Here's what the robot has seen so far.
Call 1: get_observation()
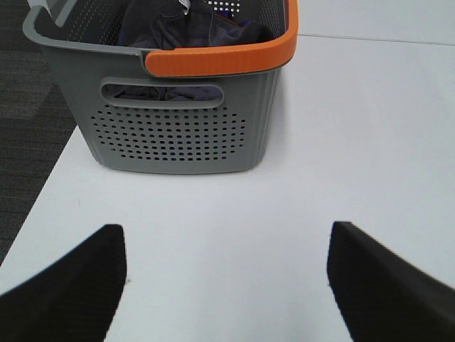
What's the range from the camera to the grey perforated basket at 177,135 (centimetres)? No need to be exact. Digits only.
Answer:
39
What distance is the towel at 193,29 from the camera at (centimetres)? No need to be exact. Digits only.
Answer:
54
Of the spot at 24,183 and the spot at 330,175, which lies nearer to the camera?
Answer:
spot at 330,175
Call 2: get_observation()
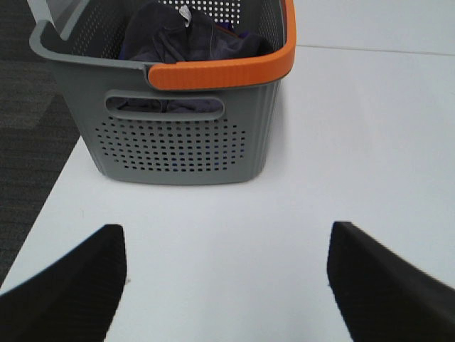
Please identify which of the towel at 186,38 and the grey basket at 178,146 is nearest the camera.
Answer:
grey basket
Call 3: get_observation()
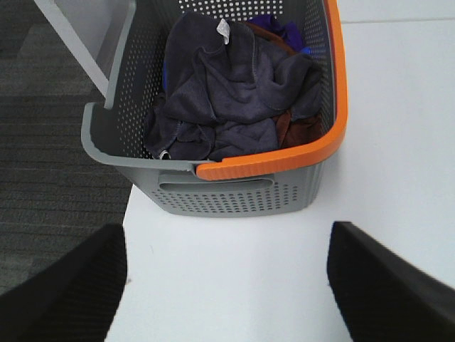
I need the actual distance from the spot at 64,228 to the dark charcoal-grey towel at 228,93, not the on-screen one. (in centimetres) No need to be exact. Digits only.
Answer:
108
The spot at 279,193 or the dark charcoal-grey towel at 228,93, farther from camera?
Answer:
dark charcoal-grey towel at 228,93
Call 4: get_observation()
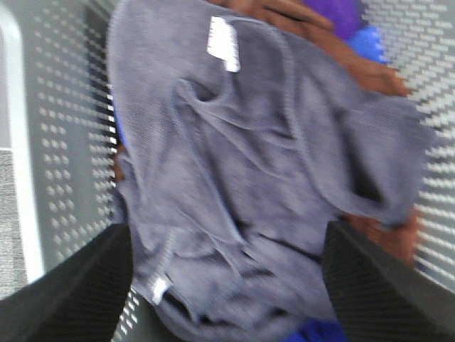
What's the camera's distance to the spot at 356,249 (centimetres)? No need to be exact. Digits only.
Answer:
10
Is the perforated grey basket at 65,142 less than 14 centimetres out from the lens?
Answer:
No.
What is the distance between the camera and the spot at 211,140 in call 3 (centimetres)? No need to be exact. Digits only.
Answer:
48
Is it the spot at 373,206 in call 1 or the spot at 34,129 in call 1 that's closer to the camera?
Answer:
spot at 373,206 in call 1
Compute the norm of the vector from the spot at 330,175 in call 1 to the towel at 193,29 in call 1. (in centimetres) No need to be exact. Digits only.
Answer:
30
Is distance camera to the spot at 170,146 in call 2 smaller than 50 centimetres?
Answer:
Yes.
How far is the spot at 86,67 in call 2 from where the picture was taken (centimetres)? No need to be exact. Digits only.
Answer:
32
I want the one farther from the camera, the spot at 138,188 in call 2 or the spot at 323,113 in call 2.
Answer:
spot at 323,113 in call 2
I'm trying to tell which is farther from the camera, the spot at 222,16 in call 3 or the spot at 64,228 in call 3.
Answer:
spot at 64,228 in call 3
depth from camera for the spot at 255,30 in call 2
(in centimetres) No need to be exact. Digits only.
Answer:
64
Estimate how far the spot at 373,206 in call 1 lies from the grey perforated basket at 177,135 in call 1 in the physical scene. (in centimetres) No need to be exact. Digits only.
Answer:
25
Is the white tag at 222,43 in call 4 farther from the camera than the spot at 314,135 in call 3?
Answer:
No.
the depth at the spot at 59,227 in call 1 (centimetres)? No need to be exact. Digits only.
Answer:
41
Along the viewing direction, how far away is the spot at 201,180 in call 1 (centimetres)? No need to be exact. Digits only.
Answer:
46
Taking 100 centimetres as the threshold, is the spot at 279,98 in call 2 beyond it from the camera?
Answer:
No.
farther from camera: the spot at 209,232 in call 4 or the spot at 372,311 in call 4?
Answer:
spot at 209,232 in call 4
